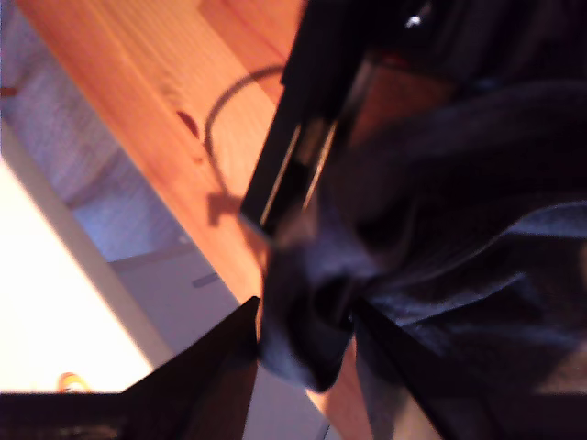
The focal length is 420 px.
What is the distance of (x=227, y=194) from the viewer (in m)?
0.22

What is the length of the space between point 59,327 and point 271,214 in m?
0.25

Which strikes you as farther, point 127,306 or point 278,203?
point 127,306

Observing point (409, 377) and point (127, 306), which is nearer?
point (409, 377)

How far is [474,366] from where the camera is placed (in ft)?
0.57

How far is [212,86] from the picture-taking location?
0.699 feet

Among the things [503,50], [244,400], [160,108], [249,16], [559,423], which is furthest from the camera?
[160,108]

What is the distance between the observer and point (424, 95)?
16.9 cm

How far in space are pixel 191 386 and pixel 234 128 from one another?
0.506ft

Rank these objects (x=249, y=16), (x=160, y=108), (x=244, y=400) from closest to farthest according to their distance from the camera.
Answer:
(x=244, y=400), (x=249, y=16), (x=160, y=108)

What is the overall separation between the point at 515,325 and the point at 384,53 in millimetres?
134

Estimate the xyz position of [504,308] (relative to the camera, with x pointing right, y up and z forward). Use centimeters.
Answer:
(8.3, -3.6, 17.0)

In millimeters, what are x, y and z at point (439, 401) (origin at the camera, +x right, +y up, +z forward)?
(24, -31, 71)

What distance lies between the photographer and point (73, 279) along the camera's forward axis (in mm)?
265

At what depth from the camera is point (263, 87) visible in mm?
201

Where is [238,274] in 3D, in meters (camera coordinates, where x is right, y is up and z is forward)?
(-0.033, -0.030, 0.228)

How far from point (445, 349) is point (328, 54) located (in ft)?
0.46

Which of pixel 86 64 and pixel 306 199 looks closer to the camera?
pixel 306 199

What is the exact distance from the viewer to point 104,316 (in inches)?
10.27

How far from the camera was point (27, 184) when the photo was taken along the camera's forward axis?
0.902 ft

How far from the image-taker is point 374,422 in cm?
10.7

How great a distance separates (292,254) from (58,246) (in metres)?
0.23

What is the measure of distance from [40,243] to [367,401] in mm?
248
